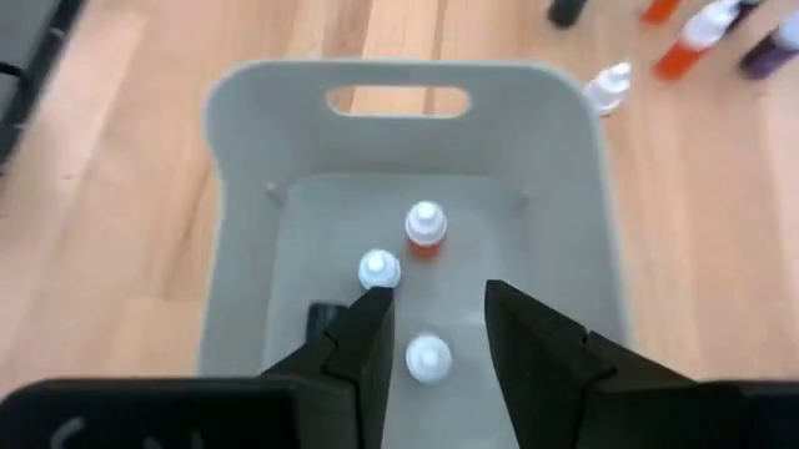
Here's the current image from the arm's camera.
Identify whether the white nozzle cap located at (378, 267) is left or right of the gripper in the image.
Left.

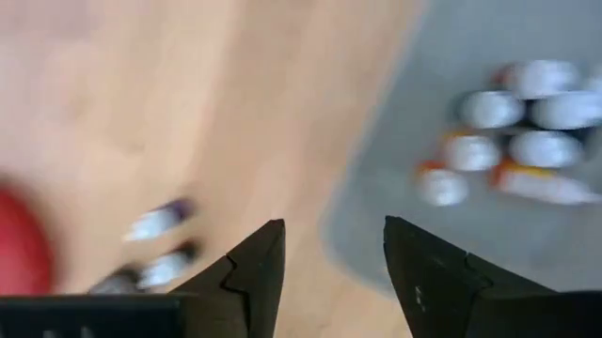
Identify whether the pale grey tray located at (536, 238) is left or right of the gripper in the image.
Right.

